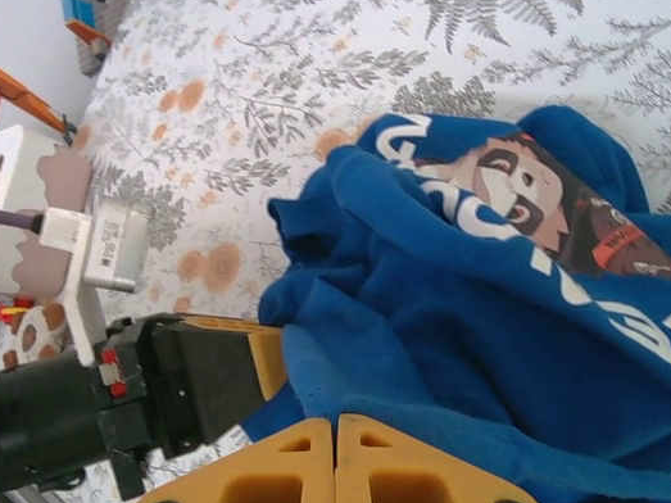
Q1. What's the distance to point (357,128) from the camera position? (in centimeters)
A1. 40.6 centimeters

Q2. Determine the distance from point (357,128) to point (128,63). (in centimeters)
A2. 40.7 centimeters

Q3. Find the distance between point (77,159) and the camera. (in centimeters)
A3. 61.0 centimeters

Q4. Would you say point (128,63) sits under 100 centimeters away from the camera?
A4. Yep

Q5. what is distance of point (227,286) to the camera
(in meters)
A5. 0.435 meters

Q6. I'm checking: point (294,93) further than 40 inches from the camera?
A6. Nope

